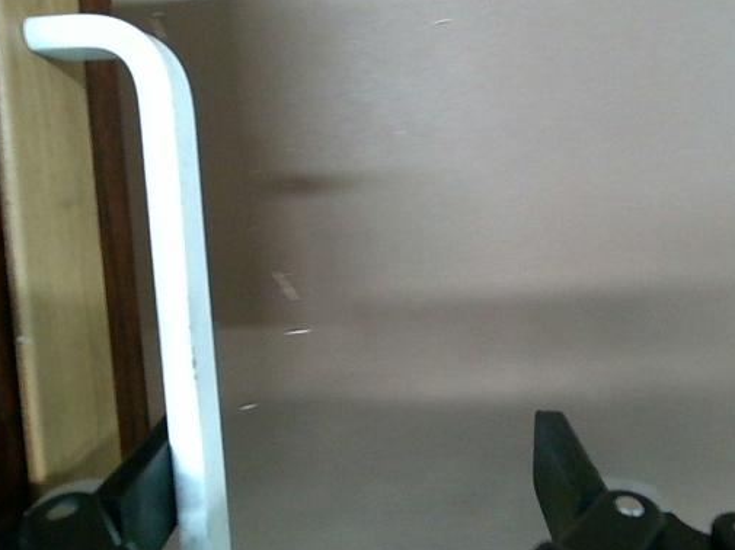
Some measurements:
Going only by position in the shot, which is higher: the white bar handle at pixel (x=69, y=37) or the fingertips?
The white bar handle at pixel (x=69, y=37).
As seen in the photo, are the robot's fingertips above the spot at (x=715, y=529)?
Yes.
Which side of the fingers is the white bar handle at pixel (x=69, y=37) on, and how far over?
Left 6.6 cm.
